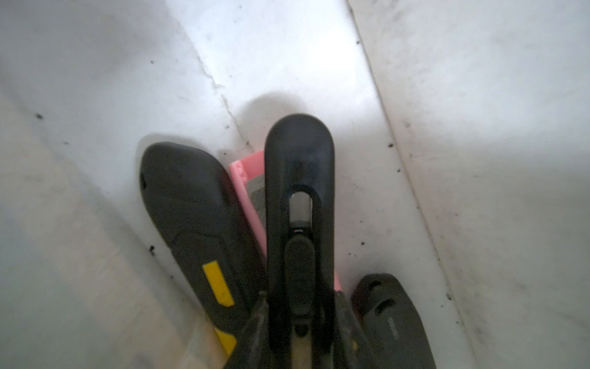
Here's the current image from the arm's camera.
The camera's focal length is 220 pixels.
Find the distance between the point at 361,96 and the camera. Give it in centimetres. 10.5 centimetres.
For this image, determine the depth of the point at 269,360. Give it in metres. 0.081 metres.
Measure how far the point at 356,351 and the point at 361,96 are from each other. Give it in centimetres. 9.7 centimetres.
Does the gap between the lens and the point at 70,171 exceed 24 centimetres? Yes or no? No.
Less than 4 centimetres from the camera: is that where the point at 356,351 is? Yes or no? No.
